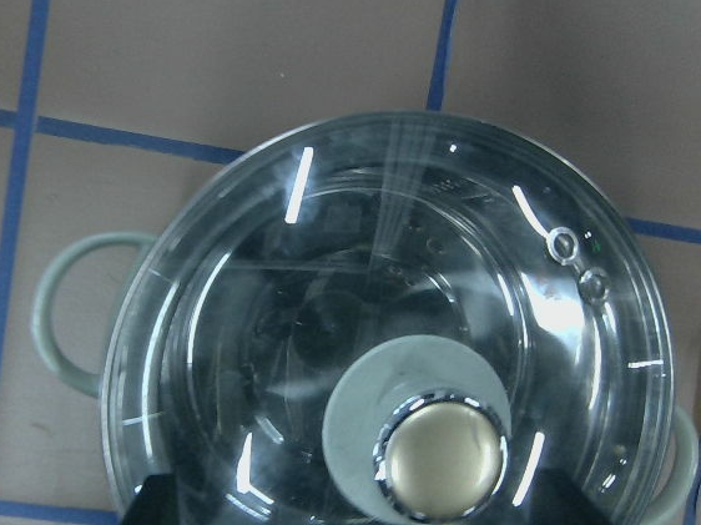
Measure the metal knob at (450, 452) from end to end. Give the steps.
True span: about 4.0 cm
Endpoints: (396, 502), (488, 418)
Apparent span = sqrt((488 - 396)^2 + (502 - 418)^2) = 125 px
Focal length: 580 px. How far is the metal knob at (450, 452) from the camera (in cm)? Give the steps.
Distance from the camera = focal length * true span / apparent span = 580 * 4.0 / 125 = 18.6 cm
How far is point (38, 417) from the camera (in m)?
0.36
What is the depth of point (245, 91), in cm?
35.5
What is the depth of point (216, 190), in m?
0.23
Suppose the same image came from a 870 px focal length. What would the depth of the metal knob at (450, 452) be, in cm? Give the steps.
Distance from the camera = focal length * true span / apparent span = 870 * 4.0 / 125 = 27.8 cm
